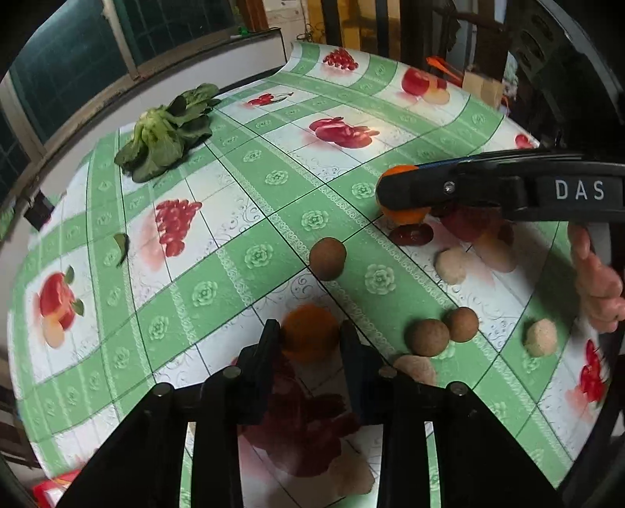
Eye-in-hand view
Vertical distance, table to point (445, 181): 7.6 cm
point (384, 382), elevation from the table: 4.7 cm
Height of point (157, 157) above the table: 2.0 cm
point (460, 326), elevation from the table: 1.9 cm
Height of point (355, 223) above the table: 0.0 cm
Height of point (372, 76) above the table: 1.9 cm
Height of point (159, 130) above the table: 4.7 cm
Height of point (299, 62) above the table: 2.6 cm
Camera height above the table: 13.8 cm
